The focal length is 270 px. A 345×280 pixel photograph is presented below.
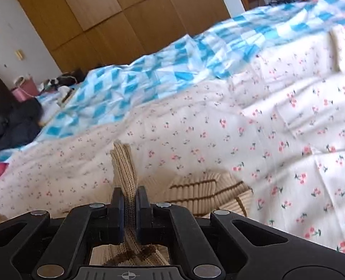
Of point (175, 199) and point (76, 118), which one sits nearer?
point (175, 199)

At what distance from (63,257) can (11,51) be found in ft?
7.344

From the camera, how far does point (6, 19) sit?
1.779 m

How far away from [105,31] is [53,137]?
1654 mm

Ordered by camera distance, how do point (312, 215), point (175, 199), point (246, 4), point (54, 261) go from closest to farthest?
point (54, 261)
point (312, 215)
point (175, 199)
point (246, 4)

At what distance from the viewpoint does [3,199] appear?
626 mm

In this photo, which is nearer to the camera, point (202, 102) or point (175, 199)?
point (175, 199)

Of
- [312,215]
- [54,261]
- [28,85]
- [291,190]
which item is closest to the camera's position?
[54,261]

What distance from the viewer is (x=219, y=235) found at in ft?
0.271

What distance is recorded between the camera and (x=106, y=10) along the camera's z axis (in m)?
2.098

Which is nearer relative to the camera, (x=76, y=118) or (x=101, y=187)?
(x=101, y=187)

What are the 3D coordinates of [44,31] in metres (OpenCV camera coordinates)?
(-1.189, -1.040, 2.179)

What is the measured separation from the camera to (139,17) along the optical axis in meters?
2.141

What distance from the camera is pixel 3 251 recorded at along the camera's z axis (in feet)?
0.186

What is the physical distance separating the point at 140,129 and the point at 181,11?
1.877 m

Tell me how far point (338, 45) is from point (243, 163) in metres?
0.368

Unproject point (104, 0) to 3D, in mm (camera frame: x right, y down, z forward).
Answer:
(-554, -1218, 2043)

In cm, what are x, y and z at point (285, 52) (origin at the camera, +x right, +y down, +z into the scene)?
(28.9, -21.4, 60.6)

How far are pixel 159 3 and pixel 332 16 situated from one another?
1.727m

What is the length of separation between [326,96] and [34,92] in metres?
1.783

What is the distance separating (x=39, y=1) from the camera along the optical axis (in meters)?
2.009

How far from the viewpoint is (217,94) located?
2.063ft

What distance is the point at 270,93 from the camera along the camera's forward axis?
512 millimetres
